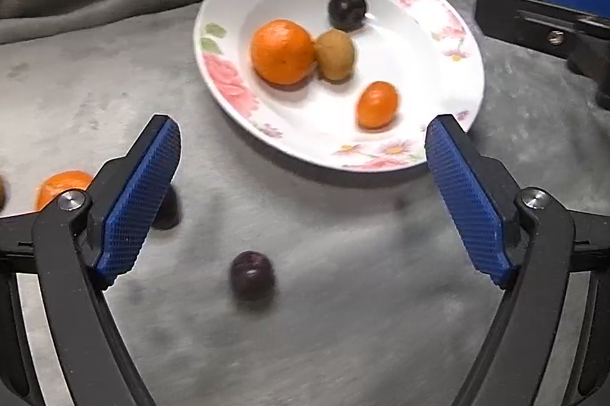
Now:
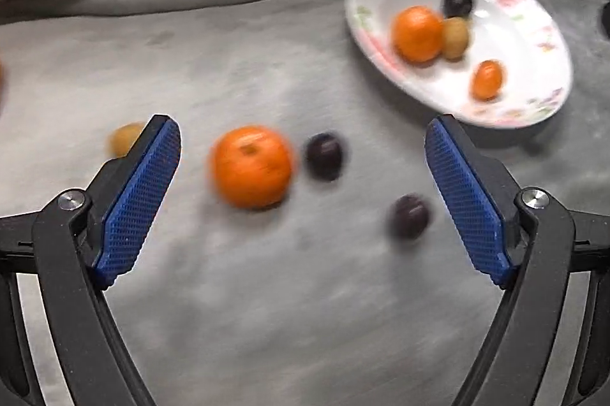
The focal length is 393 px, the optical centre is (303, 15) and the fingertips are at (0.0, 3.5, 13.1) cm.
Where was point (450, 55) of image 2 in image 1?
[330, 73]
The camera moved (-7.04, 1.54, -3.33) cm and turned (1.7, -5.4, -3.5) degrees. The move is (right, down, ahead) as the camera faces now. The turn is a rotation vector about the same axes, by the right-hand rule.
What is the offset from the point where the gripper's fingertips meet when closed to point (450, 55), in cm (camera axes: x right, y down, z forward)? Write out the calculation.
Same point in image 1: (330, 73)
Lens distortion: too large to triangulate
Estimated depth ≈ 26.4 cm
Right of the camera ≈ 10.5 cm
Down from the camera ≈ 2.8 cm
Offset = (right, down, depth) − fingertips = (10.5, 2.8, 26.4) − (0.0, 3.5, 13.1) = (10.5, -0.7, 13.3) cm
Would closing now pinch that exact spot? no
